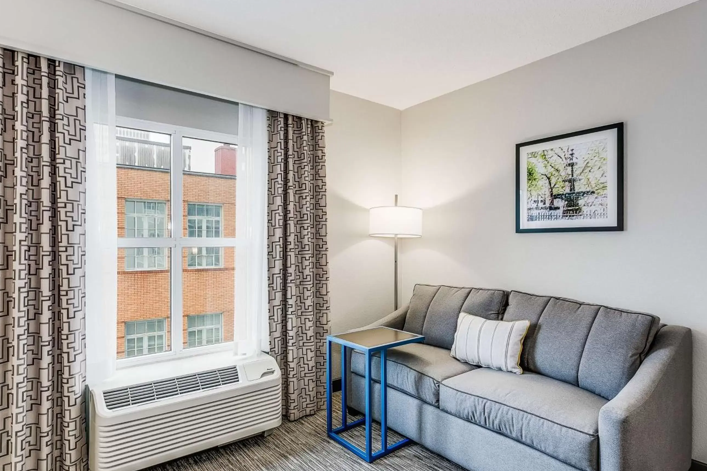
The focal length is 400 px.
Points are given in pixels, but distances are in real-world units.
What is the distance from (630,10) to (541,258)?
156 cm

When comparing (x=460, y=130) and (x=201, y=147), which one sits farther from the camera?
(x=460, y=130)

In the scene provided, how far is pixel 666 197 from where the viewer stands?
2404 mm

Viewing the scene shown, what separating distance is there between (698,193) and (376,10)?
80.7 inches

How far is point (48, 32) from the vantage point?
1964 mm

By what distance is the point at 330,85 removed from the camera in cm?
338

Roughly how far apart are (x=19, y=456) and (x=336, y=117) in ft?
9.97

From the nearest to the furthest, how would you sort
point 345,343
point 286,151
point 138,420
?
point 138,420, point 345,343, point 286,151

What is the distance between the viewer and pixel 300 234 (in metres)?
3.03

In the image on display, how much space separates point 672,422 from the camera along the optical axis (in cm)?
204

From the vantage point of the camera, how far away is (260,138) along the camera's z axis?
287 cm

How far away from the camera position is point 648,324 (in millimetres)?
2182

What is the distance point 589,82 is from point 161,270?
306cm

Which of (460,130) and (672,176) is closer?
(672,176)

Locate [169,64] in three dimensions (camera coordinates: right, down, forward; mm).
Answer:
(-1109, -1025, 2358)

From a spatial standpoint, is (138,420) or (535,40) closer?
(138,420)

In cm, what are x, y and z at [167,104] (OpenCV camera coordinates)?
(-122, -85, 257)

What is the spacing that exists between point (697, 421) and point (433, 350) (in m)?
1.46

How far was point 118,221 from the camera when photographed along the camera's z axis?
2.36m

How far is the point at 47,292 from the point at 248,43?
193cm

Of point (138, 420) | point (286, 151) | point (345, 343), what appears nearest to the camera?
point (138, 420)

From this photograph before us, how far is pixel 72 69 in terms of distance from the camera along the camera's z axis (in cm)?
209

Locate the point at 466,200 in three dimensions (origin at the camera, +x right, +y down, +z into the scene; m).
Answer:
(0.95, -0.30, 3.42)
